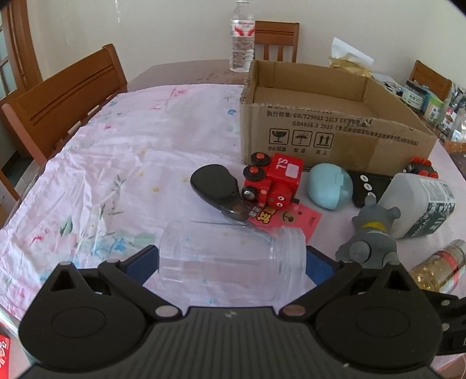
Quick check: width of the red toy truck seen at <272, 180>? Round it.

~5 centimetres

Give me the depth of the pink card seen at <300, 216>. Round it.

~19 centimetres

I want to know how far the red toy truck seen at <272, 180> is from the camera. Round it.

~18 centimetres

